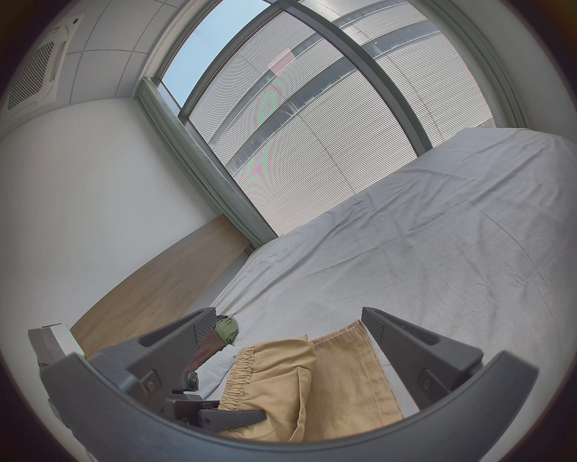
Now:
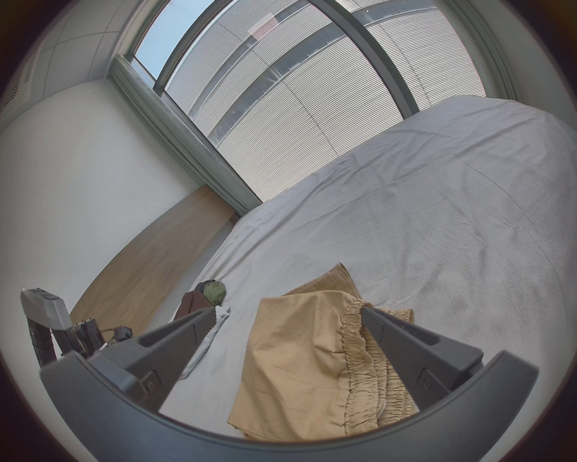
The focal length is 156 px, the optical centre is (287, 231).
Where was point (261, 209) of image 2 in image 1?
[276, 243]
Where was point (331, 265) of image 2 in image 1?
[349, 321]
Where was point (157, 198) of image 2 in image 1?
[175, 224]
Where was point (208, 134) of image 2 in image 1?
[227, 163]
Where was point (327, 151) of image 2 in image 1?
[342, 187]
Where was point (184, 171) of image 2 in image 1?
[202, 199]
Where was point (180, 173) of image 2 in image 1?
[198, 201]
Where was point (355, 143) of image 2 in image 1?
[370, 180]
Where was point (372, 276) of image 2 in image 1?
hidden
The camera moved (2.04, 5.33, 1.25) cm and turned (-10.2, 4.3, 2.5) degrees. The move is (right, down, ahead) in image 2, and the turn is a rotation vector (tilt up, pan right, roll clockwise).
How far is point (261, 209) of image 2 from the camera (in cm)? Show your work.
Same point in image 1: (276, 243)
Lens distortion: small
With the camera's turn undone = (276, 243) rotated by (10.2, -4.3, -2.5) degrees = (264, 216)
Shift in y = 216 − 209 = 7 px, too small to triangulate
Estimated depth ≈ 116.8 cm
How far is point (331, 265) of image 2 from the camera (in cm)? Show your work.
Same point in image 1: (349, 321)
Lens distortion: too large to triangulate
Estimated depth ≈ 30.3 cm
